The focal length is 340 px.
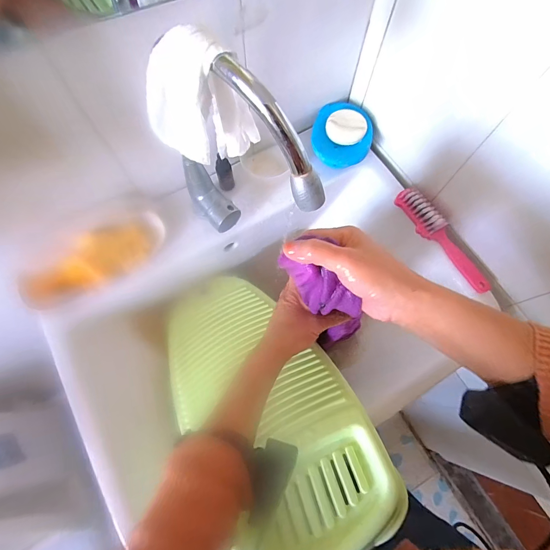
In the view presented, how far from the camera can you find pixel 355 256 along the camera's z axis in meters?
0.281

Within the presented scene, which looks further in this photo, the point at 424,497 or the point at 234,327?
the point at 424,497

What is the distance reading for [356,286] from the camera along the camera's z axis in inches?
11.48

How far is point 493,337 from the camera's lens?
0.271 meters

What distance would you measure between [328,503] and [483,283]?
1.211ft

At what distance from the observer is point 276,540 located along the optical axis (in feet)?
1.192

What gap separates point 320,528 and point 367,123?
1.860 ft

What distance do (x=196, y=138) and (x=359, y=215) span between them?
415 millimetres

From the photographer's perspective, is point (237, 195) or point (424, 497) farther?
point (424, 497)

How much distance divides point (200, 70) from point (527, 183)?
0.381 meters

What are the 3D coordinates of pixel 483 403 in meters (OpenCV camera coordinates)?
(0.175, 0.108, 0.285)

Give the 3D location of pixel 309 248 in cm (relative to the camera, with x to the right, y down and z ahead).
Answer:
(3.0, -2.2, 29.0)

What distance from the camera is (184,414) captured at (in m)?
0.459

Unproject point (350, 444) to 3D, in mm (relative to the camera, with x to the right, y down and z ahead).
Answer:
(93, 209, 416)

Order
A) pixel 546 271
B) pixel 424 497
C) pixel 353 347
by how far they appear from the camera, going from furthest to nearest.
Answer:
1. pixel 424 497
2. pixel 353 347
3. pixel 546 271

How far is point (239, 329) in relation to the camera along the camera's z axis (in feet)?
1.736

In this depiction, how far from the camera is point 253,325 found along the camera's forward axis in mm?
529

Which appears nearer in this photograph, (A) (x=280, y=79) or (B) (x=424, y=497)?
(A) (x=280, y=79)

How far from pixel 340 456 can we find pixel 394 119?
0.491m

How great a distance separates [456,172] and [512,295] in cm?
20.0

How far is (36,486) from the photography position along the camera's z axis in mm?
878

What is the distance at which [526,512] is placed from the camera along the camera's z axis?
1052mm

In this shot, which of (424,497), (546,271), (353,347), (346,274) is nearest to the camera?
(346,274)
